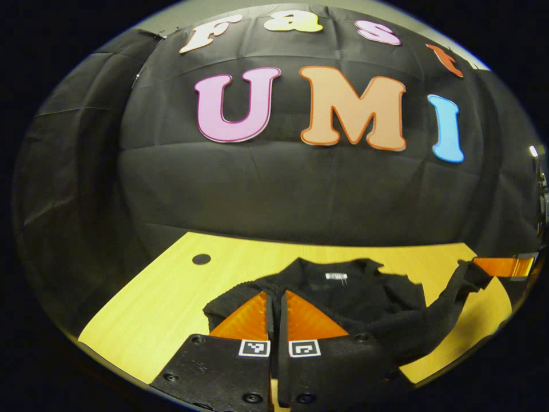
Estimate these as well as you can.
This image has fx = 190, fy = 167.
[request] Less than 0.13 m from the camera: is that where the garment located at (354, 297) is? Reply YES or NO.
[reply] NO
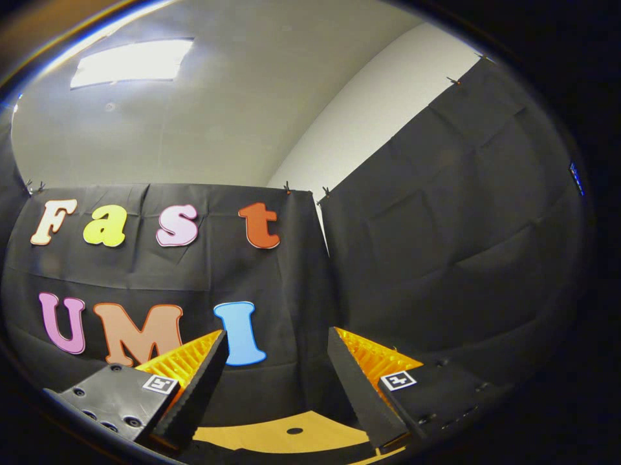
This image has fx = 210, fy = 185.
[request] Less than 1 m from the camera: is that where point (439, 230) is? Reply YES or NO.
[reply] YES
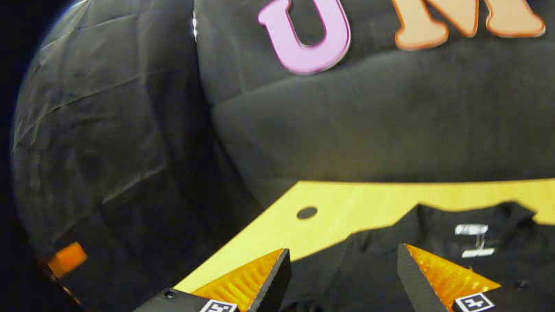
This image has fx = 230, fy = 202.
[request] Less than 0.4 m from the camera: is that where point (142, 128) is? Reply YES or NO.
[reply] NO
